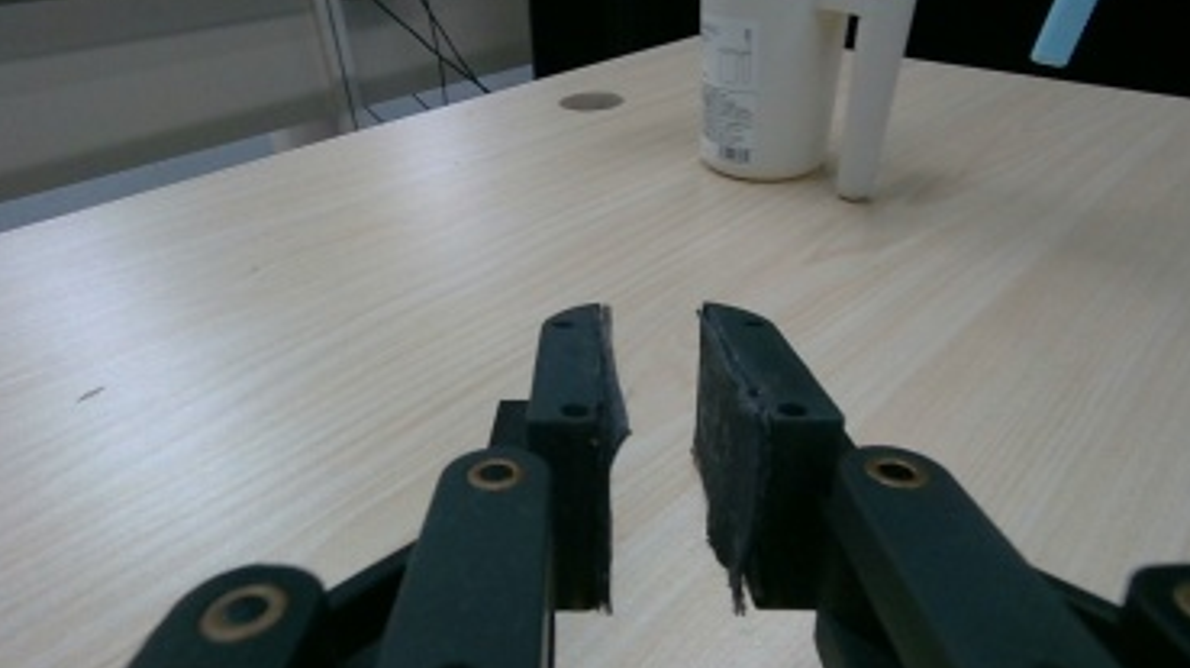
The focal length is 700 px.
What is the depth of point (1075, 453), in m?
0.205
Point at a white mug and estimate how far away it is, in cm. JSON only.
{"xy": [775, 11], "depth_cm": 32.8}
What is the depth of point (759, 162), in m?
0.370
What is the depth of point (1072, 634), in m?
0.050
